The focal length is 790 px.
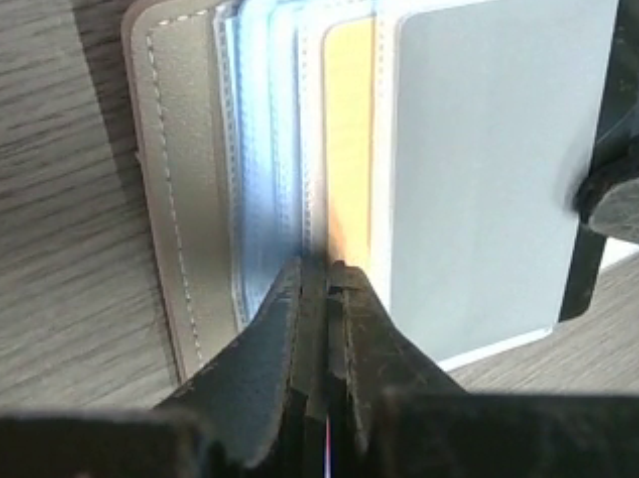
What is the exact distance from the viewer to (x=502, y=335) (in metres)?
0.189

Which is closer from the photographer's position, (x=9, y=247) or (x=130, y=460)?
(x=130, y=460)

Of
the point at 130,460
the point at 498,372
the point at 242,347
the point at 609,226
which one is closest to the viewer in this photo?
the point at 130,460

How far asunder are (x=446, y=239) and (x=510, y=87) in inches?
1.33

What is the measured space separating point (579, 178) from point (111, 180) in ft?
0.328

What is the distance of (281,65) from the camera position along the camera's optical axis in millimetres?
128

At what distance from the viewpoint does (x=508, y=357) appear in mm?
220

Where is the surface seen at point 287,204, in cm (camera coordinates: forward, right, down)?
(14.3, -0.6, -0.6)

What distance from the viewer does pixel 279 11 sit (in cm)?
12.3

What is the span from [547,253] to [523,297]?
1.2cm

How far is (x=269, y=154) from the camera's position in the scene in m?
0.136

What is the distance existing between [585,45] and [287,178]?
0.066m

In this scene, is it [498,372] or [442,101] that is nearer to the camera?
[442,101]

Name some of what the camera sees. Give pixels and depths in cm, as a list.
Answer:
- card holder (176,178): 13.1 cm

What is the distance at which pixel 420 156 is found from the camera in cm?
14.9

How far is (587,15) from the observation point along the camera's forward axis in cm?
15.0

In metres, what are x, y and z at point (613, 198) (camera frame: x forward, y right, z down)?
(0.164, 0.062, -0.009)

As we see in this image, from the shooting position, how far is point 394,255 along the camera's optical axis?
6.29 inches
